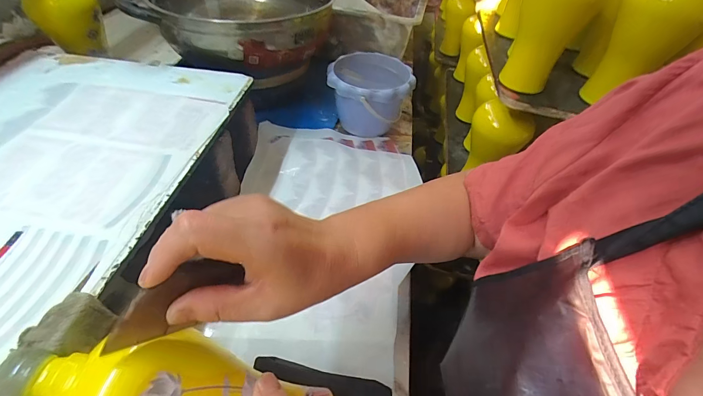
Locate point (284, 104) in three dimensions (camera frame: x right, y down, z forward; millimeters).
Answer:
(-144, -200, 727)

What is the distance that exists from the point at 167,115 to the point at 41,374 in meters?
0.333

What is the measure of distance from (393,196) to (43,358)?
11.54 inches

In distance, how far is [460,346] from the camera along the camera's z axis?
0.946 ft

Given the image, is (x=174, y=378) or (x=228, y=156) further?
(x=228, y=156)

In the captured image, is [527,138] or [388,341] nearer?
[388,341]

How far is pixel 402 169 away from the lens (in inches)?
24.79

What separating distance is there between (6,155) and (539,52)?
68.2 centimetres

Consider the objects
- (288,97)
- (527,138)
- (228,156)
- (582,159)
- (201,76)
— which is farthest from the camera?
(288,97)

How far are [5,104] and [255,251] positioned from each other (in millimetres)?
516

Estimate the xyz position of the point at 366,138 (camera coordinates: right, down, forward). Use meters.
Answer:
(0.032, -0.121, 0.694)

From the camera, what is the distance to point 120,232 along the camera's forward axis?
32.3cm

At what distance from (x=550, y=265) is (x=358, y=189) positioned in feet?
1.207

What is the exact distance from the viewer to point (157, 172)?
379mm

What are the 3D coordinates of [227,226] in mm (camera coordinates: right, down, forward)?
(-67, 16, 184)

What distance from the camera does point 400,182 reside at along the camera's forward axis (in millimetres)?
602

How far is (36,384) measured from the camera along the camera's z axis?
8.37 inches

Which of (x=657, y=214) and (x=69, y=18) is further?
(x=69, y=18)

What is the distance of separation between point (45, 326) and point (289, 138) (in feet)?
1.597

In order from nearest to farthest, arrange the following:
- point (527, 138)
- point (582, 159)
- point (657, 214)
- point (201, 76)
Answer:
point (657, 214), point (582, 159), point (201, 76), point (527, 138)

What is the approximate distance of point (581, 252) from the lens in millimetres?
226

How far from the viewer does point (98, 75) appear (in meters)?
0.516

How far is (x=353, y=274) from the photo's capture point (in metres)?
0.256
